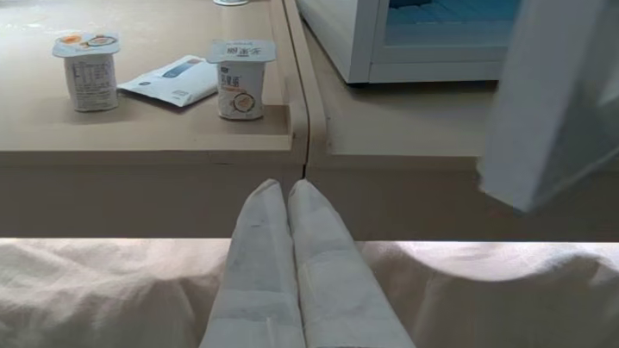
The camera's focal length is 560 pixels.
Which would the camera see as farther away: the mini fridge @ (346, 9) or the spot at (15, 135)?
The mini fridge @ (346, 9)
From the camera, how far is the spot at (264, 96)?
About 58.8 centimeters
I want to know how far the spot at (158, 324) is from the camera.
About 72.7 centimeters
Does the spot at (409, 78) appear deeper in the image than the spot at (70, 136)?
Yep
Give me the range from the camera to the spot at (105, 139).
About 49.5 centimeters
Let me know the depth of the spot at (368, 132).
About 54.3 centimeters
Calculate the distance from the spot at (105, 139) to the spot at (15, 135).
About 8.3 centimeters
